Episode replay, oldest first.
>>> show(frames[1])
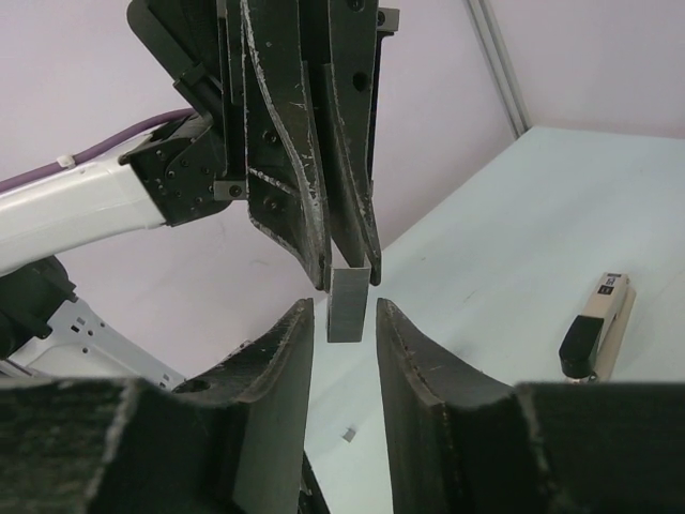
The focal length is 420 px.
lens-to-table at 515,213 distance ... 68 centimetres
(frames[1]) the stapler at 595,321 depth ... 41 centimetres
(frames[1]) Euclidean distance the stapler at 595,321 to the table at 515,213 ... 30 centimetres
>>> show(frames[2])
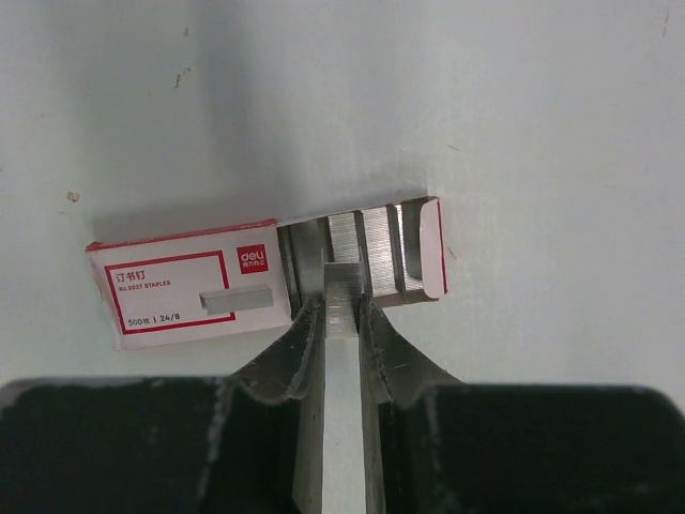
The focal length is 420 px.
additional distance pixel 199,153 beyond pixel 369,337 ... 5 centimetres
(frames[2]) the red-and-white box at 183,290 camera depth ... 15 centimetres
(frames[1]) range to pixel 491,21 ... 76 centimetres
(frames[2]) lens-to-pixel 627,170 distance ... 17 centimetres
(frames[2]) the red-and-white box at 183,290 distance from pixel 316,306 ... 5 centimetres
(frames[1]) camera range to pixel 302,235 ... 17 centimetres
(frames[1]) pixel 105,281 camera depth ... 67 centimetres
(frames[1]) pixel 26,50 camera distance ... 56 centimetres
